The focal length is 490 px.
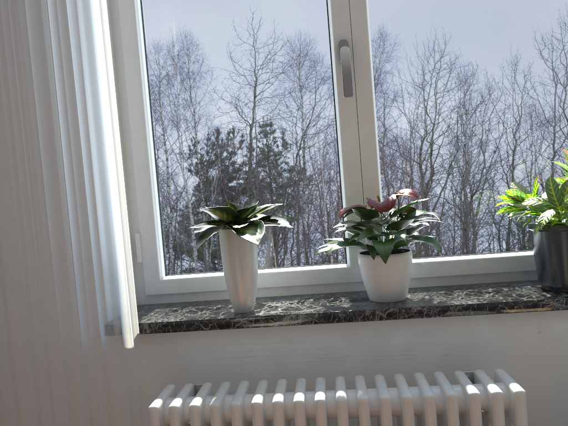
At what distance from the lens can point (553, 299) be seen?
4.11ft

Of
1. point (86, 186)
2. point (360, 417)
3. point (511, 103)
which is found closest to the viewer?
point (360, 417)

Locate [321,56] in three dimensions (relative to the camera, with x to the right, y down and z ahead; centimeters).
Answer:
(12, -52, 155)

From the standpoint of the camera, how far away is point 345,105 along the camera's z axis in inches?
59.6

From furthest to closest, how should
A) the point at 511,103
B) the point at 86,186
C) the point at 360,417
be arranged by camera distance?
the point at 511,103 > the point at 86,186 > the point at 360,417

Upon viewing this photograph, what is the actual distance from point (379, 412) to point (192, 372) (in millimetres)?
532

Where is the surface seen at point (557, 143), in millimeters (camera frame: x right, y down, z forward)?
(838, -239, 1505)

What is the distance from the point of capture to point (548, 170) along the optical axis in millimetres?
1512

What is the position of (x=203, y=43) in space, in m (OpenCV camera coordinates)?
(-0.26, -0.57, 1.58)

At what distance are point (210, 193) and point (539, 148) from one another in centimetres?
104

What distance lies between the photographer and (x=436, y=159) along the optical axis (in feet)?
5.05

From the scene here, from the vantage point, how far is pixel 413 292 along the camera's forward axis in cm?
146

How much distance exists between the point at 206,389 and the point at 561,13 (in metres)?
1.49

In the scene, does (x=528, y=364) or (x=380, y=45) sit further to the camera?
(x=380, y=45)

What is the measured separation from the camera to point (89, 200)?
1.29 metres

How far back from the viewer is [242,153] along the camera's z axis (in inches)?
62.6

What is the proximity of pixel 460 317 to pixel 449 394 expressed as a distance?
0.26 m

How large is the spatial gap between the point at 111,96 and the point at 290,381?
35.5 inches

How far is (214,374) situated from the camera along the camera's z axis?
1371mm

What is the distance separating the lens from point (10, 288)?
4.35 ft

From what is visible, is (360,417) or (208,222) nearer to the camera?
(360,417)

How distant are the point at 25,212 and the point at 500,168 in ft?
4.54

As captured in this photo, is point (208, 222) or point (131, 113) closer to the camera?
point (208, 222)
